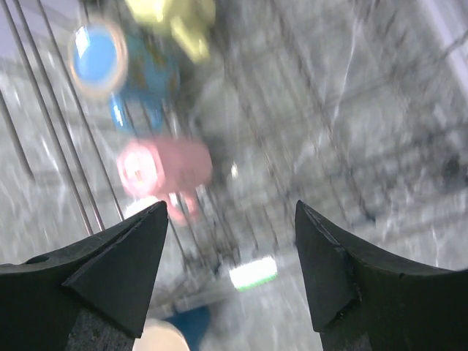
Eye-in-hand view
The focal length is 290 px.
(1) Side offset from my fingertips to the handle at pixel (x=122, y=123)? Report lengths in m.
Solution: 0.138 metres to the left
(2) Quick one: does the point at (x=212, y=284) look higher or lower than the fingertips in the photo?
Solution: lower
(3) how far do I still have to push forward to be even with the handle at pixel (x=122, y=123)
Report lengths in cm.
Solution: ~18.5 centimetres
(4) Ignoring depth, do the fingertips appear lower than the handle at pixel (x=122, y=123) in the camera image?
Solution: yes
